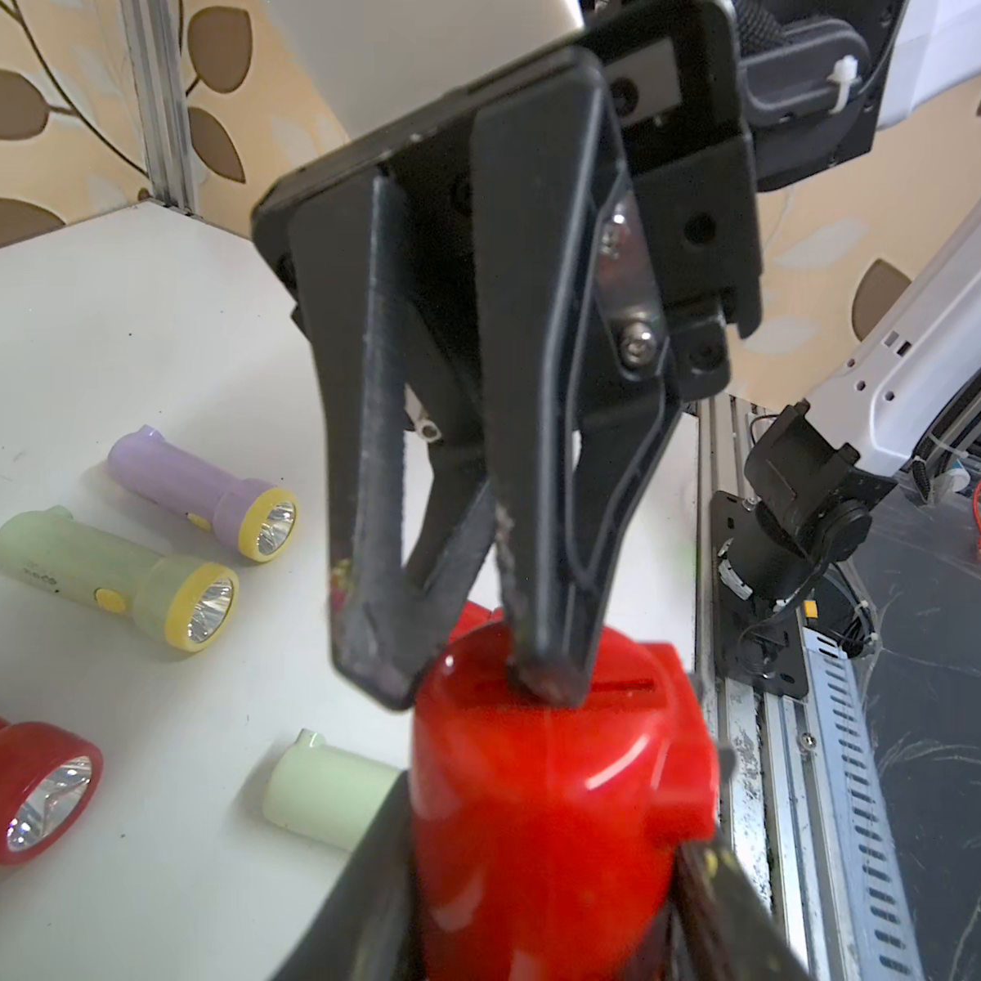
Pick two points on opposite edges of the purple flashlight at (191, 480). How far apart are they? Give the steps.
Real size: about 12.4 cm
Endpoints: (118, 439), (289, 536)
Size in the image = sqrt((289 - 118)^2 + (536 - 439)^2) = 197 px
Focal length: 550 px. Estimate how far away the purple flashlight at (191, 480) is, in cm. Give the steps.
Depth = focal length * real size / size in the image = 550 * 12.4 / 197 = 34.6 cm
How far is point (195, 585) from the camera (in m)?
0.292
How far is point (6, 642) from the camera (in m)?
0.289
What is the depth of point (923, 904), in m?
0.319
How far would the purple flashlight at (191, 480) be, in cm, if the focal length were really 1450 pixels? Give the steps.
Depth = focal length * real size / size in the image = 1450 * 12.4 / 197 = 91.3 cm
